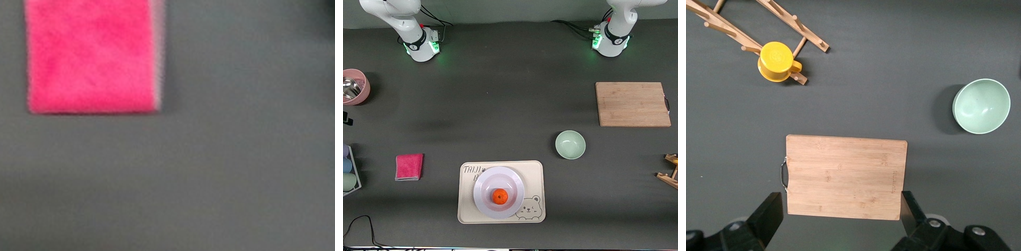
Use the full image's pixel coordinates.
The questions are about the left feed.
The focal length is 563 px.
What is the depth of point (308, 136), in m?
0.517
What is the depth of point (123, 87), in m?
0.513
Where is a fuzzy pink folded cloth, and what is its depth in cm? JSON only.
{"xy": [92, 48], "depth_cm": 51.0}
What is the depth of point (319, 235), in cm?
53.3
